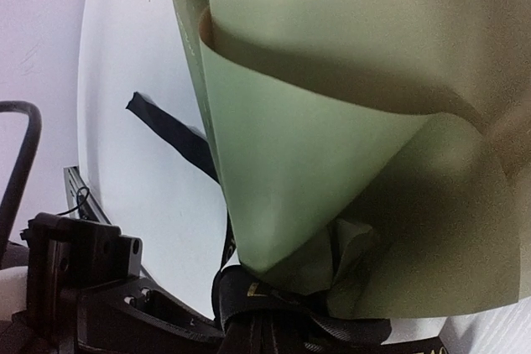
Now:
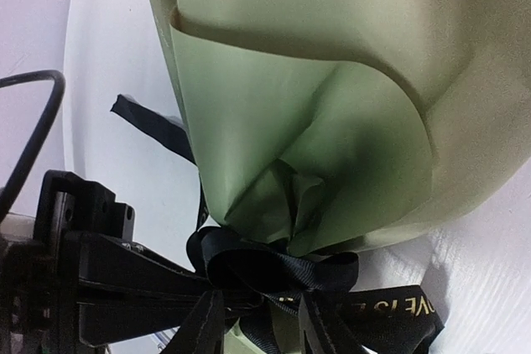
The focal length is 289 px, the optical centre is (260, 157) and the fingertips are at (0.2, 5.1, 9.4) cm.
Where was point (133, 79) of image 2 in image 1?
[151, 75]
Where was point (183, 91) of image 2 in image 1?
[215, 127]
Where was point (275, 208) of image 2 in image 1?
[316, 259]
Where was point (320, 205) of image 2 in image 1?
[366, 254]
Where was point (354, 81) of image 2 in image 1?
[443, 134]
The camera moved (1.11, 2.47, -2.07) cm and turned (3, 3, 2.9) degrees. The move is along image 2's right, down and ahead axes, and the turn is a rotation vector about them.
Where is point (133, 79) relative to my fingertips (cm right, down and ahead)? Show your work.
In image 1: (151, 75)
Lens distortion: too large to triangulate
Depth by eye ≈ 28.2 cm
Right of the camera ≈ -13.6 cm
Down from the camera ≈ -8.4 cm
From the fingertips = (right, down, depth) - fingertips = (-13.6, -8.4, 28.2) - (0.2, 5.1, 9.4) = (-13.8, -13.5, 18.8) cm
Between the fingers? no
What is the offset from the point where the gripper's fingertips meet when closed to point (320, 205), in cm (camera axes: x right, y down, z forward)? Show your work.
In image 1: (366, 254)
Lens distortion: too large to triangulate
Depth by eye ≈ 12.7 cm
Right of the camera = (x - centre x) × depth / focal length = (320 - 260) × 12.7 / 289 = 2.6 cm
Down from the camera = (y - centre y) × depth / focal length = (205 - 157) × 12.7 / 289 = 2.1 cm
From the fingertips = (right, down, depth) - fingertips = (2.6, 2.1, 12.7) - (0.2, 5.1, 9.4) = (2.4, -3.0, 3.3) cm
Between the fingers? no
